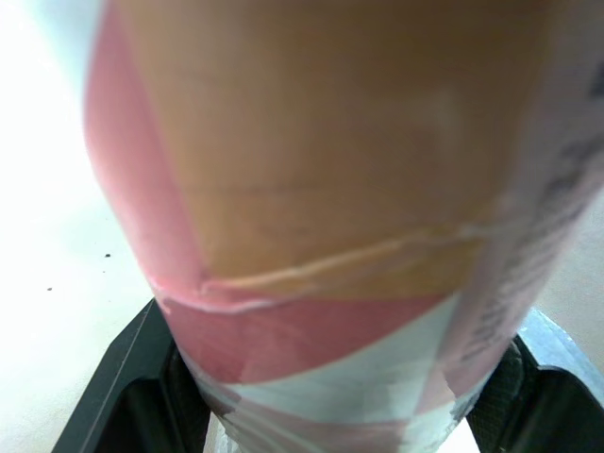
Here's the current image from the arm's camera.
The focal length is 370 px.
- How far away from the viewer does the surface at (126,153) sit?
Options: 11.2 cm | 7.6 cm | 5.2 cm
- 5.2 cm
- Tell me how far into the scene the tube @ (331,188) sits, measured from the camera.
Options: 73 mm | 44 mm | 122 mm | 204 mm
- 44 mm
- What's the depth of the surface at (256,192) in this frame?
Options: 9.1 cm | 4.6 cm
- 4.6 cm
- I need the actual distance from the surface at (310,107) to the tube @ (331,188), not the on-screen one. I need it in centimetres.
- 1.0 cm
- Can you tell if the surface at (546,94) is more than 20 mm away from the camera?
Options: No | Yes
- Yes
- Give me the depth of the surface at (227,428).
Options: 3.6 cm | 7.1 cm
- 7.1 cm
